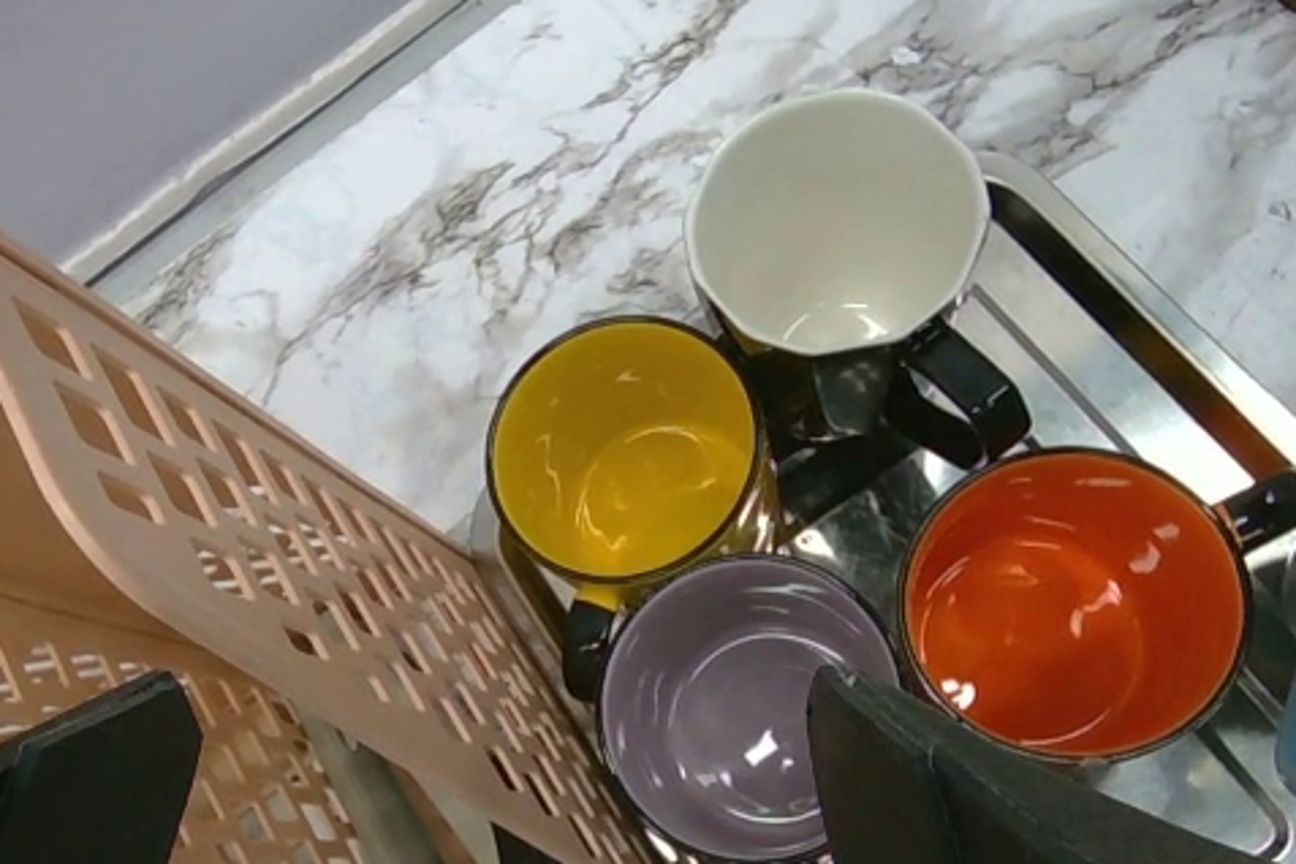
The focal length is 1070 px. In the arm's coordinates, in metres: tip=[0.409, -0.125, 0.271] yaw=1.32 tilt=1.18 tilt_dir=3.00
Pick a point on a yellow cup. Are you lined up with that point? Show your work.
Yellow cup: pixel (628, 463)
Going straight down, the gripper lands at: (711, 801)
Offset right in the image: about -0.026 m
Offset up in the image: about 0.130 m
Image right, in the arm's axes = (cos(yaw), sin(yaw)) = (cos(1.32), sin(1.32)) = (0.248, 0.969)
Image up, in the arm's axes = (-sin(yaw), cos(yaw)) = (-0.969, 0.248)
Move = offset right * image right + offset up * image up = -0.026 * (0.248, 0.969) + 0.130 * (-0.969, 0.248) = (-0.132, 0.007) m
Target = tip + move = (0.409, -0.125) + (-0.132, 0.007) = (0.277, -0.118) m
Distance to move = sqrt((-0.132)^2 + 0.007^2) = 0.132 m
Lined up (within 0.02 m)? 0.132 >= 0.02, so no
